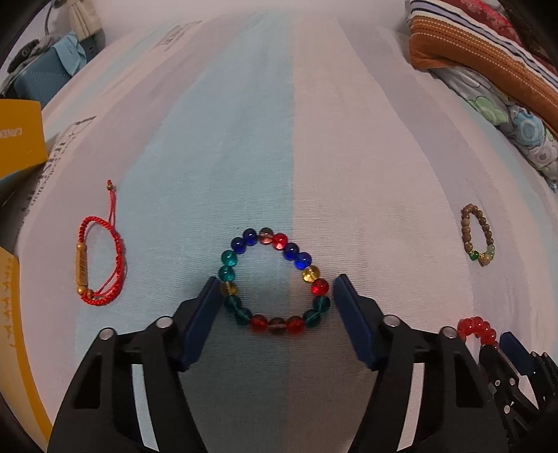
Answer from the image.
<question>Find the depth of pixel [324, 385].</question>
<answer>~92 mm.</answer>
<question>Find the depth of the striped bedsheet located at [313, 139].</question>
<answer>~180 mm.</answer>
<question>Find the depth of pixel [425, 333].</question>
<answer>~64 mm.</answer>
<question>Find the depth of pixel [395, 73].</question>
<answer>~316 mm.</answer>
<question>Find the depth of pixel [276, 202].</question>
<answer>~145 mm.</answer>
